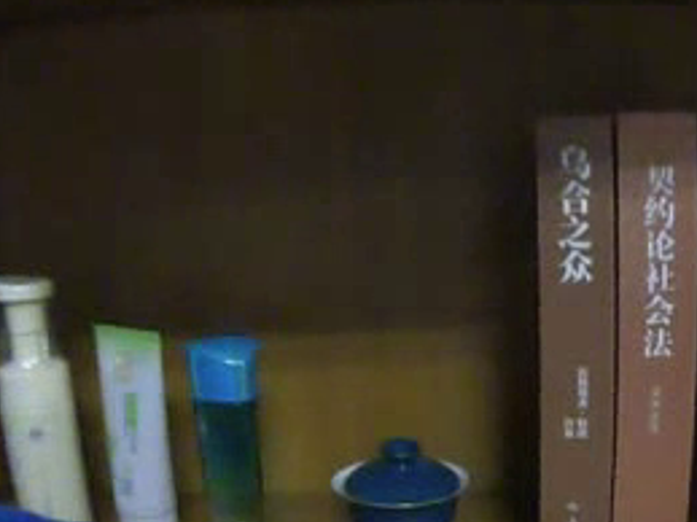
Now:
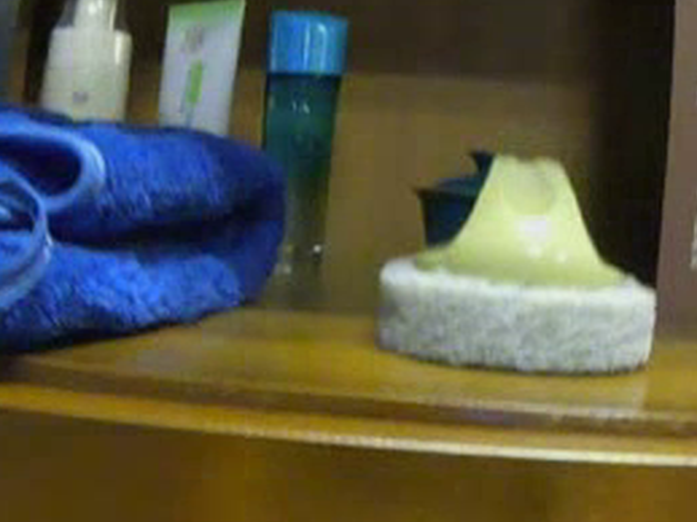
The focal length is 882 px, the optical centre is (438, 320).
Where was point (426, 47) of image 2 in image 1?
[337, 299]
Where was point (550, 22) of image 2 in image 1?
[452, 254]
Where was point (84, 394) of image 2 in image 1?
out of view
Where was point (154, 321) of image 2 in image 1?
out of view
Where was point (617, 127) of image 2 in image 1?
[518, 359]
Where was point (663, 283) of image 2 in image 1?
out of view
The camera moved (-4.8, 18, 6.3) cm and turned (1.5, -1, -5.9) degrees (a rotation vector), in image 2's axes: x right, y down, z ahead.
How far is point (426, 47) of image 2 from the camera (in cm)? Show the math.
Same point in image 1: (337, 299)
Lens distortion: too large to triangulate
Estimated depth ≈ 49.6 cm
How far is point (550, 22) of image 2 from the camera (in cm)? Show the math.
Same point in image 1: (452, 254)
Lens distortion: too large to triangulate
Estimated depth ≈ 49.5 cm
